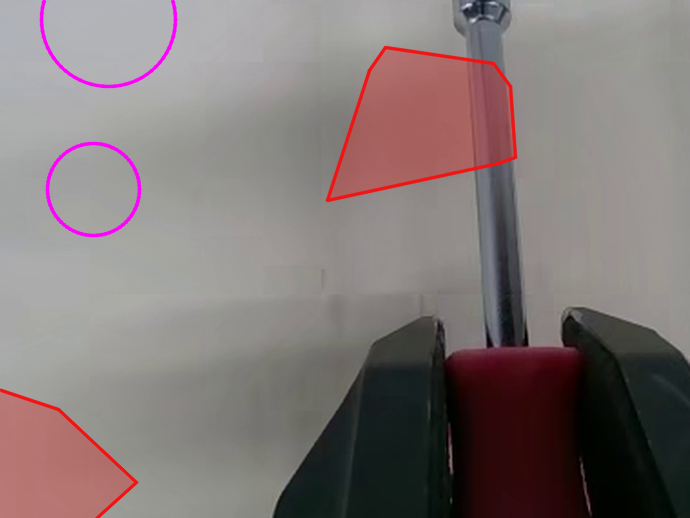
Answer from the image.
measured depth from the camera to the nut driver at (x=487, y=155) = 9.9 centimetres.
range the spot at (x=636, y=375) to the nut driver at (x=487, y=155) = 4.0 centimetres.
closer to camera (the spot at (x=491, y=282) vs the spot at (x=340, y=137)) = The spot at (x=491, y=282).
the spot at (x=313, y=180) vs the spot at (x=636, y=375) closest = The spot at (x=636, y=375).
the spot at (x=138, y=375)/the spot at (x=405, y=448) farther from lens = The spot at (x=138, y=375).
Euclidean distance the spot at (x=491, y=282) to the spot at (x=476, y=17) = 4.0 centimetres.
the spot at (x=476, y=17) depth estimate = 10.4 centimetres.
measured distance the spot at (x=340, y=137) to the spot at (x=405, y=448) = 9.8 centimetres.
